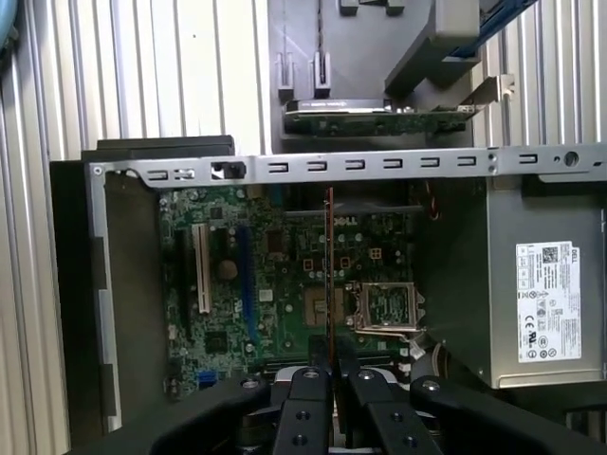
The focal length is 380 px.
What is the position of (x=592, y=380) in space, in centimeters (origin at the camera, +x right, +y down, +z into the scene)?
(19.0, 9.8, 24.5)

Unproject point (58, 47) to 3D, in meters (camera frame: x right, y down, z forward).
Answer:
(-0.246, -0.184, 0.370)

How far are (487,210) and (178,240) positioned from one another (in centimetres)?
27.2

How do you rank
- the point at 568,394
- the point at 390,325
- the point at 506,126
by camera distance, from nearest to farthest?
the point at 568,394
the point at 390,325
the point at 506,126

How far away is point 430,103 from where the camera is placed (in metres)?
0.38

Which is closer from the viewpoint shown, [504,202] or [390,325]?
[504,202]

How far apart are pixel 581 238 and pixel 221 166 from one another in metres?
0.23

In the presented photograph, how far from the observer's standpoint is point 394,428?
84 millimetres

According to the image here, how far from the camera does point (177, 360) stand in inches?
14.69

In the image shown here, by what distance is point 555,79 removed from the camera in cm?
39.6

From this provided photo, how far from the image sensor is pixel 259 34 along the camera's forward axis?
377mm

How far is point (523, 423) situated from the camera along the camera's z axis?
8.7cm

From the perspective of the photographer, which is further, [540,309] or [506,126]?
[506,126]

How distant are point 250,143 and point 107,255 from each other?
0.20 metres

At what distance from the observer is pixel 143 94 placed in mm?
376

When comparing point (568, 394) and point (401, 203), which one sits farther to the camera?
point (568, 394)

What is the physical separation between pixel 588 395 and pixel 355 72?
33.3cm

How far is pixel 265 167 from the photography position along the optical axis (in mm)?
214

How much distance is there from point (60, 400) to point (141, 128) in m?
0.29

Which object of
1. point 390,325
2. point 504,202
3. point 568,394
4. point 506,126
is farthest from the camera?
point 506,126

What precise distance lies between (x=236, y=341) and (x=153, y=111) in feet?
0.81

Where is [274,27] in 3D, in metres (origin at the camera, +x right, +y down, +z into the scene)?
(-0.030, -0.204, 0.371)

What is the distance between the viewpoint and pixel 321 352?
5.68 inches
